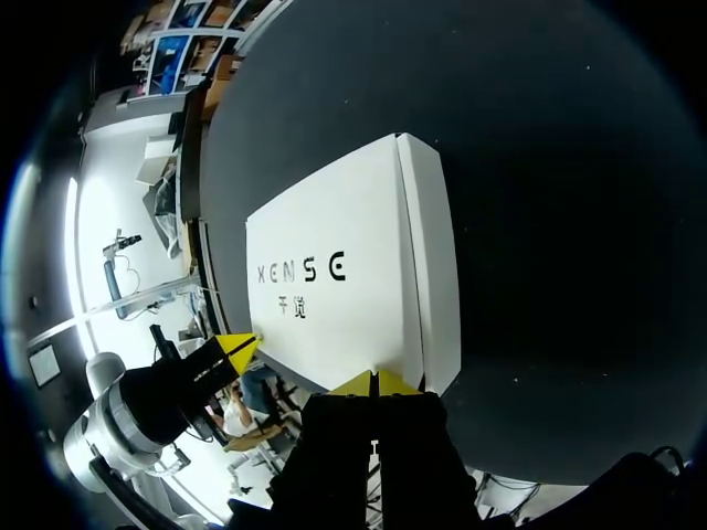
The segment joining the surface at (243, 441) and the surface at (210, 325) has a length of 1409 mm.
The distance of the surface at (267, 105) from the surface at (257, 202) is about 149 mm.
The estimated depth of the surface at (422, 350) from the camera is 104 mm.
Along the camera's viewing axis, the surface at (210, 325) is 1092 mm out.
